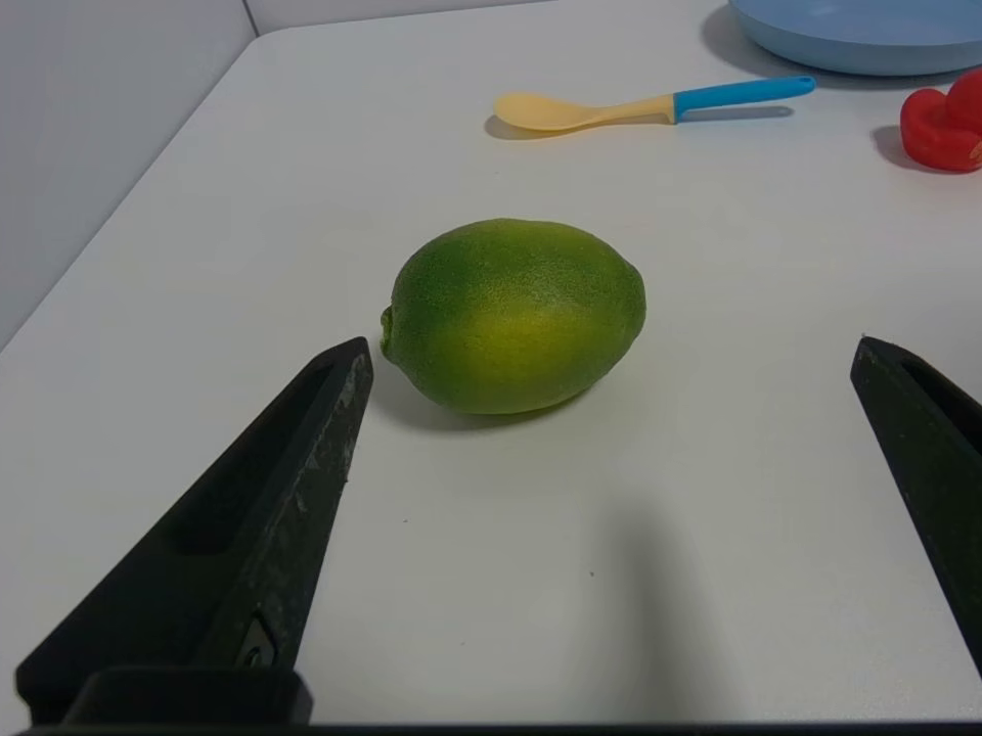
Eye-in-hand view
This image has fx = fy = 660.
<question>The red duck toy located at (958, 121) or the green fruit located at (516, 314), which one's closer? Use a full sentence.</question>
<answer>For the green fruit located at (516, 314) versus the red duck toy located at (958, 121), closer to the camera is the green fruit.</answer>
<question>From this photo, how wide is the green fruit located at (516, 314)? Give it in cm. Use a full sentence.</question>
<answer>For the green fruit located at (516, 314), the width is 8.4 centimeters.</answer>
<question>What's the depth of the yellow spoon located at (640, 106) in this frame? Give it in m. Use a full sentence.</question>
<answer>From the viewpoint of this photo, the yellow spoon located at (640, 106) is 0.373 meters away.</answer>
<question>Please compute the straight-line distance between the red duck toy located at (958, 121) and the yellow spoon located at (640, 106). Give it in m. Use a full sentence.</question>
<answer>distance from the red duck toy located at (958, 121) to the yellow spoon located at (640, 106) is roughly 0.159 meters</answer>
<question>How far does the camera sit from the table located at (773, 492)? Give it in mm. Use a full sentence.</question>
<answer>The table located at (773, 492) lies at roughly 202 millimeters from the camera.</answer>
